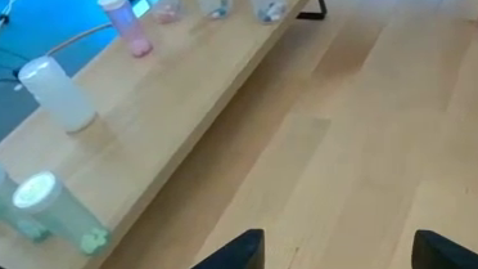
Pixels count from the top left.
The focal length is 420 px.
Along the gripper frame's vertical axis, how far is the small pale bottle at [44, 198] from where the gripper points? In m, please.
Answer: Down: 0.035 m.
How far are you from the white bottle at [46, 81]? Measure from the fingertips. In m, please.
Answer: 0.345 m.
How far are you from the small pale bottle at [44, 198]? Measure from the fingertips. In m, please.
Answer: 0.206 m.
